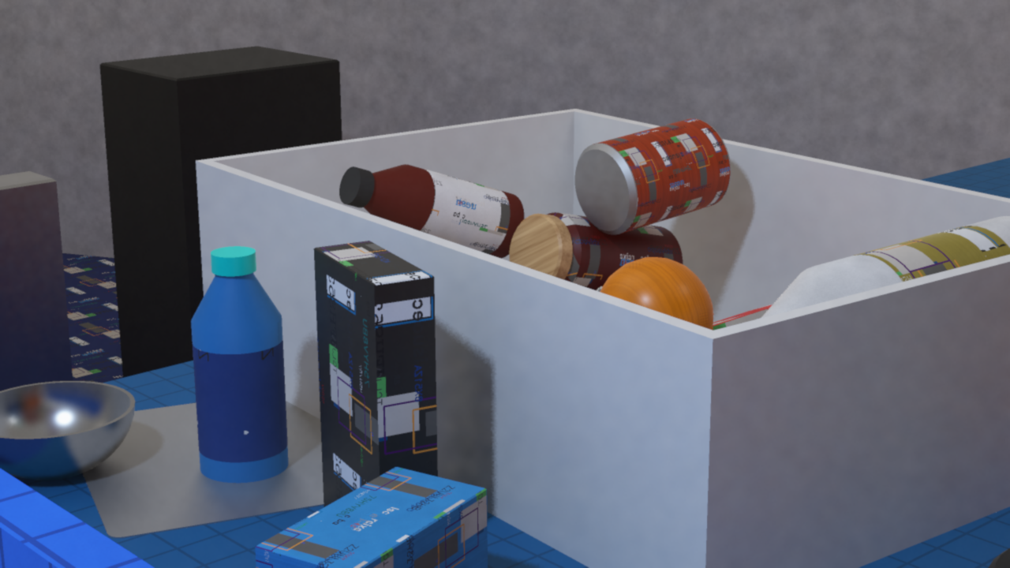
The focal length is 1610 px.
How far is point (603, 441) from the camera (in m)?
0.937
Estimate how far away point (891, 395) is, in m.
0.950
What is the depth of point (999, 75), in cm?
398.5
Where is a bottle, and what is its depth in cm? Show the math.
Location: (239, 374)
Edges: (232, 246), (245, 482)
Size in the image = sqrt((245 - 232)^2 + (482 - 246)^2) = 236 px
True size: about 16.1 cm
Depth = focal length * true size / size in the image = 1610 * 16.1 / 236 = 109.8 cm
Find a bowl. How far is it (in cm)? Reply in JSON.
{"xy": [57, 418], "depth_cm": 116.3}
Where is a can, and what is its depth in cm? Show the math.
Location: (652, 175)
Edges: (578, 197), (727, 152)
Size in the image = sqrt((727 - 578)^2 + (197 - 152)^2) = 156 px
True size: about 12.6 cm
Depth = focal length * true size / size in the image = 1610 * 12.6 / 156 = 130.0 cm
